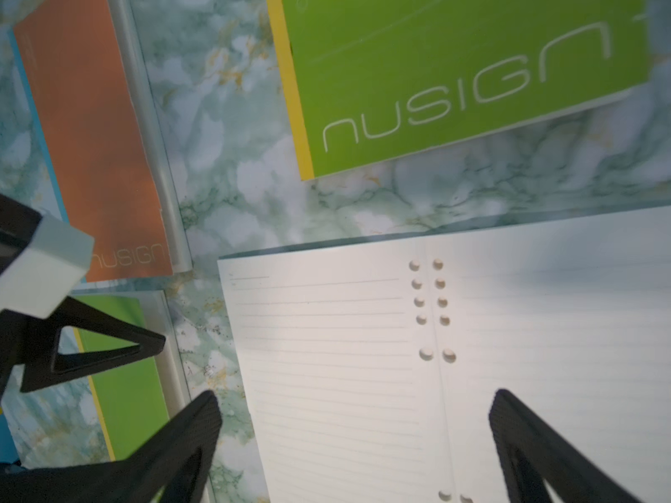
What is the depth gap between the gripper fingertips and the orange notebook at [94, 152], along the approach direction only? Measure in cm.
16.5
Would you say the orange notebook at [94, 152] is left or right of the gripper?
left
